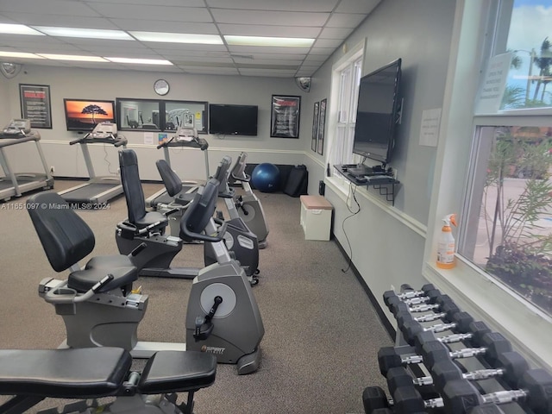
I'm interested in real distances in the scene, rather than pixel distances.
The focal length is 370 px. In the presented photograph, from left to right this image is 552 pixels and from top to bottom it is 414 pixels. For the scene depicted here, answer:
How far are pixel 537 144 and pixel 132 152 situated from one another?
307cm

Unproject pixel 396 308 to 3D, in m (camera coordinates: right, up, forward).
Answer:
(0.48, -0.40, 1.47)

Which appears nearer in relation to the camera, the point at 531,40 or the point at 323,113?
the point at 531,40

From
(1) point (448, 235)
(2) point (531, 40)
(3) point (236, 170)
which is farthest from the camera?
(3) point (236, 170)

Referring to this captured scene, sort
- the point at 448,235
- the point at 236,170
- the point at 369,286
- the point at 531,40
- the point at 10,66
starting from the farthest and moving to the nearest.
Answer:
the point at 10,66 → the point at 236,170 → the point at 369,286 → the point at 448,235 → the point at 531,40

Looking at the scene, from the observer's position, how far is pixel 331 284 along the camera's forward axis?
3646 millimetres

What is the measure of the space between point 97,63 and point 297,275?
20.7ft

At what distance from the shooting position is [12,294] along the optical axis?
10.4 feet

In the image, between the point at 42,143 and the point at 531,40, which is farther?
the point at 42,143

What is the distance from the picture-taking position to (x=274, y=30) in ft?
14.0

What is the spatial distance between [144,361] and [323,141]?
4.47 meters

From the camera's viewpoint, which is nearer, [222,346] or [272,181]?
[222,346]

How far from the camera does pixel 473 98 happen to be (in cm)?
190

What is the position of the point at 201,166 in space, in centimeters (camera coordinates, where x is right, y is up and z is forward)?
(-173, 93, 859)

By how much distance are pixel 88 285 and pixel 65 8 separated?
3.10m

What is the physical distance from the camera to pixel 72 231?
7.19ft

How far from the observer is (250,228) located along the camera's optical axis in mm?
4547

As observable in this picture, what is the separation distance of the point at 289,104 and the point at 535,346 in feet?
25.2

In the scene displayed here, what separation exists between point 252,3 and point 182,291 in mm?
2705

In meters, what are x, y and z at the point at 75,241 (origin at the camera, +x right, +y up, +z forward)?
(-1.18, -0.21, 2.18)

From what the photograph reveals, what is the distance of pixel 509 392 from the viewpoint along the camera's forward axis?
40.5 inches

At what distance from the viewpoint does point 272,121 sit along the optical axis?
852cm

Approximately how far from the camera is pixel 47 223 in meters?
2.00
